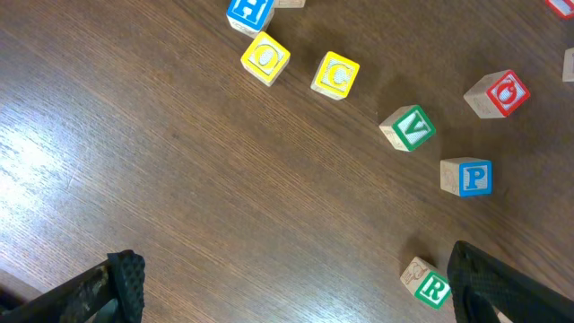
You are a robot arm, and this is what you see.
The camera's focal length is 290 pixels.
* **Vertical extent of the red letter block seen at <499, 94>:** 0.03 m
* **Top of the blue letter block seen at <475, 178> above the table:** 0.03 m
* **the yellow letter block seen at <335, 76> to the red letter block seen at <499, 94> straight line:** 0.14 m
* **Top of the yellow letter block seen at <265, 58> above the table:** 0.03 m
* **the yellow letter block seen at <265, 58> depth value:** 0.24 m
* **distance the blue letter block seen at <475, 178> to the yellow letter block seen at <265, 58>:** 0.21 m
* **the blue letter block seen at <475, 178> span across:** 0.03 m
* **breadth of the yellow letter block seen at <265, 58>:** 0.03 m
